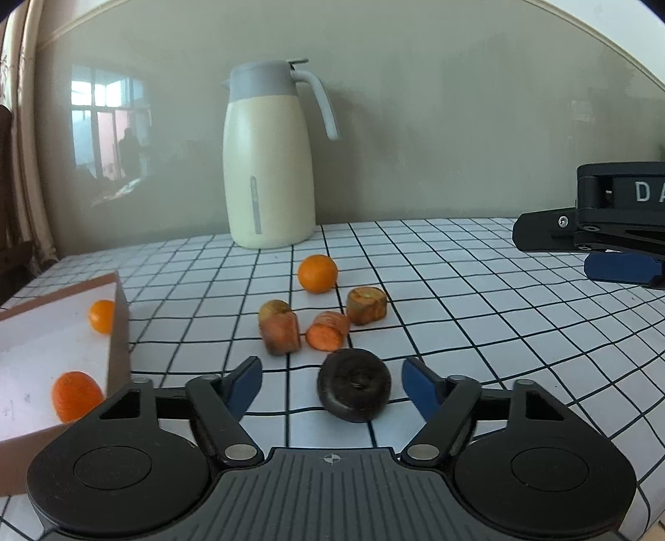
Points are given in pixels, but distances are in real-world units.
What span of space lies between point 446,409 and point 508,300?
24.4 cm

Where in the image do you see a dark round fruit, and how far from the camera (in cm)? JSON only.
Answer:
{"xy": [354, 385], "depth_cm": 16.1}

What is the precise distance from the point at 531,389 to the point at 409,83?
0.558 metres

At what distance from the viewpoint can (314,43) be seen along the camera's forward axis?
0.418 metres

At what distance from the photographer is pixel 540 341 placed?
212mm

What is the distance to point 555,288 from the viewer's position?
288mm

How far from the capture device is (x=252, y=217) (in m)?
0.402

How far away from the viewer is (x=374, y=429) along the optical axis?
0.522 ft

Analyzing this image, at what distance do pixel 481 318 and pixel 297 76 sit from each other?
1.239ft

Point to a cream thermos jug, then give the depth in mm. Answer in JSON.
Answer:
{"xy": [268, 167], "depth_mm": 379}

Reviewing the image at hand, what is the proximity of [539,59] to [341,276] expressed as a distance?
67.7 centimetres

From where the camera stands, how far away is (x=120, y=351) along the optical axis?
0.631 ft

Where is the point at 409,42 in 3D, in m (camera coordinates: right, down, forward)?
(0.141, -0.449, 0.424)

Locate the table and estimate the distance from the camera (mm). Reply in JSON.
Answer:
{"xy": [478, 300], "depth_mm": 278}

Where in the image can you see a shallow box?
[119,329]

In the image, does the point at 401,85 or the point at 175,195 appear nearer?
the point at 401,85

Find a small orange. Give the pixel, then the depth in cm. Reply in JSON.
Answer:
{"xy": [317, 274], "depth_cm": 29.4}

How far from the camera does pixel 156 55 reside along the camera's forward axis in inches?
15.16

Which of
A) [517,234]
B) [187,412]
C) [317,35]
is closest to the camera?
[187,412]

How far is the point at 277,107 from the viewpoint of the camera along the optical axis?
0.356 meters

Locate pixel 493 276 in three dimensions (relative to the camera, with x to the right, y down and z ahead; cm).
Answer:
(18.6, -1.2, 32.3)

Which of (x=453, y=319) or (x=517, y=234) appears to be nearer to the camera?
(x=517, y=234)
